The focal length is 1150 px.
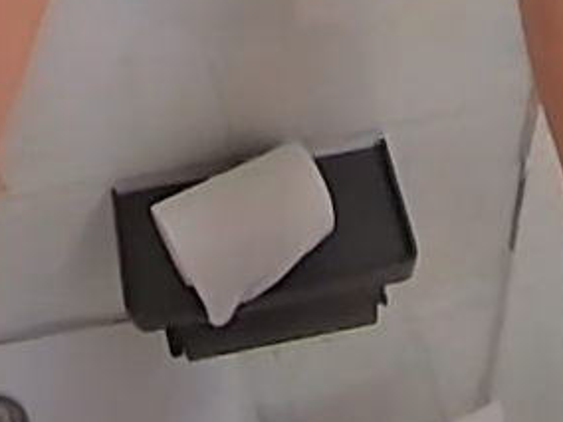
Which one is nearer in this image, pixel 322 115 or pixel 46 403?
pixel 322 115

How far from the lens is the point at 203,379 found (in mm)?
890

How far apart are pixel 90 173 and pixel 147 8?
0.381ft

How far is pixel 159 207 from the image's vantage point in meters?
0.680

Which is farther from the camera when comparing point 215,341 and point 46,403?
point 46,403

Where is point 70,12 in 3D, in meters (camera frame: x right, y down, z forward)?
(-0.123, -0.115, 0.663)

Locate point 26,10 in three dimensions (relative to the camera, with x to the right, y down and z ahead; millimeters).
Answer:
(-56, -44, 252)

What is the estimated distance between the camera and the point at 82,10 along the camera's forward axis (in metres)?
0.664

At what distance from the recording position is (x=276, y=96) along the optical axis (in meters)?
0.702

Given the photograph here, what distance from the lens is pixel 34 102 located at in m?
0.687

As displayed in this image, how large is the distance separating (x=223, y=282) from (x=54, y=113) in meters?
0.145

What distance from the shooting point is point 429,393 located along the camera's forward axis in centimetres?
115.2

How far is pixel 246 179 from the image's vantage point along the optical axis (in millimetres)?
681

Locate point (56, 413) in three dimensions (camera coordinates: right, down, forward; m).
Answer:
(-0.163, 0.146, 0.849)

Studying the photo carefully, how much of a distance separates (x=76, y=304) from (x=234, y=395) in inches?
7.80

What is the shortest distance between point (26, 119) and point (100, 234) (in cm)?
9.3

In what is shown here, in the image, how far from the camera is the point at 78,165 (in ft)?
2.351

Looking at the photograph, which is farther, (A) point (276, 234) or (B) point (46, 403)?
(B) point (46, 403)

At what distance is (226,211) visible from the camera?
0.681m

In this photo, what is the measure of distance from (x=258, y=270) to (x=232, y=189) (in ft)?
0.165

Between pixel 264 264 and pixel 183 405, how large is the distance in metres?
0.242
